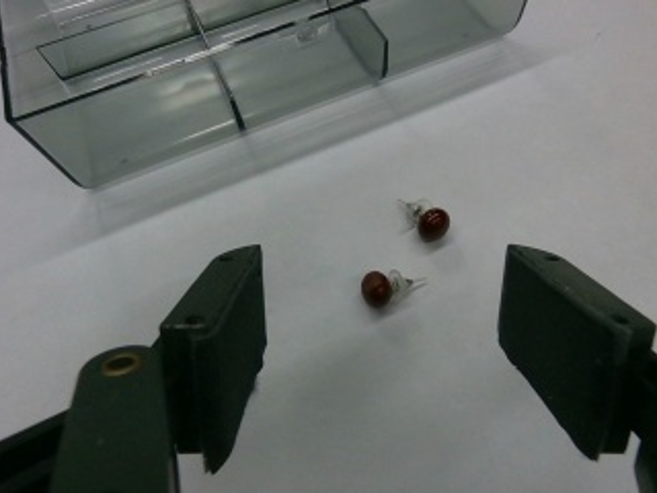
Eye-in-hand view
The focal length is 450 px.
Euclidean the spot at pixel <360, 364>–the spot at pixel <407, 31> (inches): 4.6
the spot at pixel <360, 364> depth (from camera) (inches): 5.1
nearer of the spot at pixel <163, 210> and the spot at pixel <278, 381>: spot at pixel <278, 381>
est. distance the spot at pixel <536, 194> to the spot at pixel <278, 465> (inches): 4.7
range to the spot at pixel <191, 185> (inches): 6.5
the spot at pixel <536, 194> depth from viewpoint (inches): 6.0
